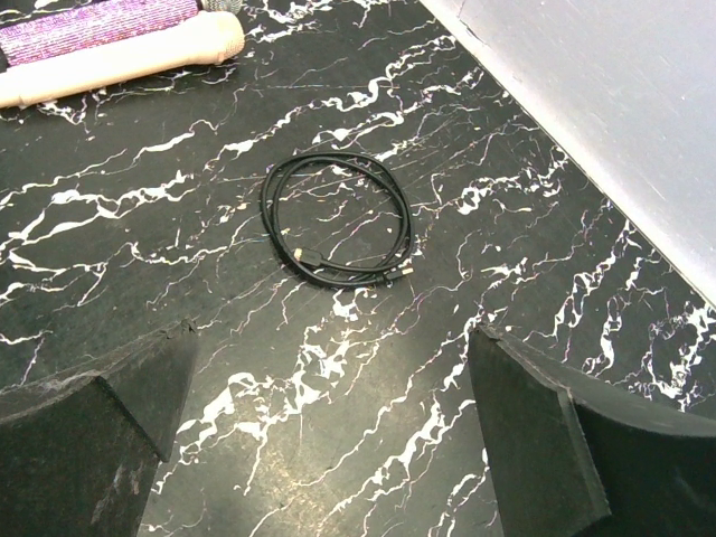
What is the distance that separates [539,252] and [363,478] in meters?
0.316

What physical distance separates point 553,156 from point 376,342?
0.360 m

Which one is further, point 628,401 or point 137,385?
point 137,385

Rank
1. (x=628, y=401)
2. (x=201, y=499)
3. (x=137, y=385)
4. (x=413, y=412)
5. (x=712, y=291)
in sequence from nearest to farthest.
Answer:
(x=628, y=401) < (x=137, y=385) < (x=201, y=499) < (x=413, y=412) < (x=712, y=291)

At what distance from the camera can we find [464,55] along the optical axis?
64.5 centimetres

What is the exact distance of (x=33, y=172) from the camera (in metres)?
0.406

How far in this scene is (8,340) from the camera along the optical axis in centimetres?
35.1

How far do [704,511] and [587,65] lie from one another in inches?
25.11

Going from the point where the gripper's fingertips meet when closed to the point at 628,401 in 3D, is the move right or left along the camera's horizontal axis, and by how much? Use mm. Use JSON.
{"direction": "right", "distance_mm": 57}

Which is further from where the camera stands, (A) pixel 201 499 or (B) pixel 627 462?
(A) pixel 201 499

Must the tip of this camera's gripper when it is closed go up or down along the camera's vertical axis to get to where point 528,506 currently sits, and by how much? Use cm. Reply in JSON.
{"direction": "down", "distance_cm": 3.0}

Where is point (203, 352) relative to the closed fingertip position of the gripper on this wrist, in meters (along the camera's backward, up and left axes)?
(-0.241, -0.049, 0.116)

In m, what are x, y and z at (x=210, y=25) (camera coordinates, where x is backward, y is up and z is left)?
(-0.476, 0.239, 0.145)

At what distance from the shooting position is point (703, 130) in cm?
53.4

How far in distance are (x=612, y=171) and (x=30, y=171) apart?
0.641m

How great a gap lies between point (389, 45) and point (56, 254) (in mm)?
448

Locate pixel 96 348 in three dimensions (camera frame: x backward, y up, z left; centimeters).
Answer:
(-36.7, -6.1, 20.0)

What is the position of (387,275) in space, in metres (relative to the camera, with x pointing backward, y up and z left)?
(-0.458, -0.007, -0.028)

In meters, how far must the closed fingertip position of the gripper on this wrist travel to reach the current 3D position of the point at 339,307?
0.295

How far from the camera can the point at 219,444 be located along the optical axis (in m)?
0.366

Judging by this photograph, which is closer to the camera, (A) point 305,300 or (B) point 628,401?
(B) point 628,401

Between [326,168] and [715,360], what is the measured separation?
1.639ft

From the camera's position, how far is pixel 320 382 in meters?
0.410

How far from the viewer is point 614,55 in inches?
21.92

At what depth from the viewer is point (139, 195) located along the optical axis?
0.427 meters

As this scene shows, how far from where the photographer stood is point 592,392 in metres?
0.089

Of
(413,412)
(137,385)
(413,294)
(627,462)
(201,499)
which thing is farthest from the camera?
(413,294)
